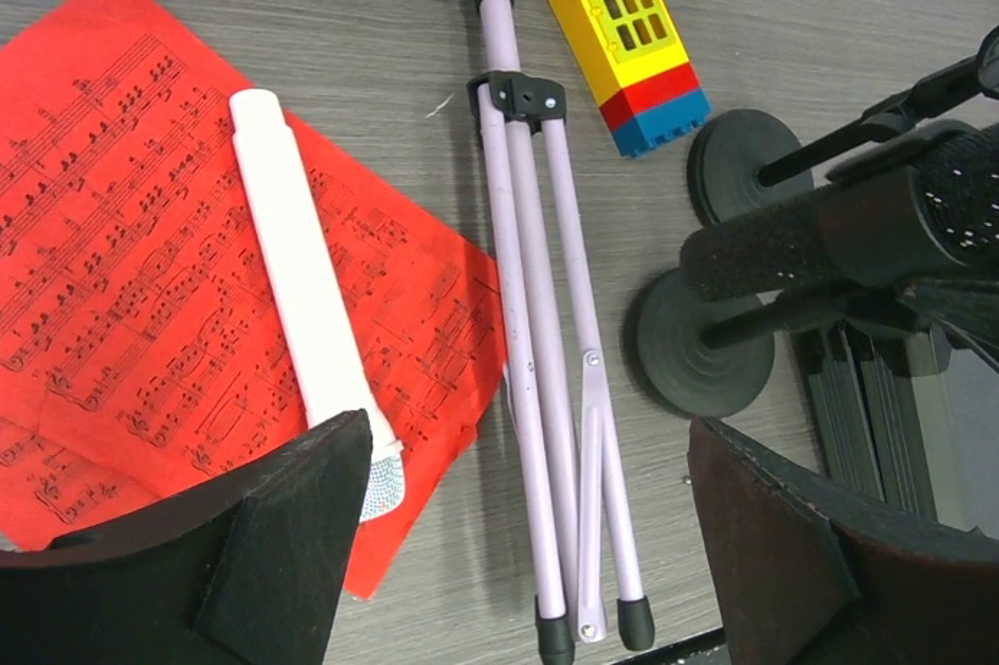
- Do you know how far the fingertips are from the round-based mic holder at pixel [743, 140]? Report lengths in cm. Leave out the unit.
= 39
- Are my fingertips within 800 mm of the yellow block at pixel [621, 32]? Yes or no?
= yes
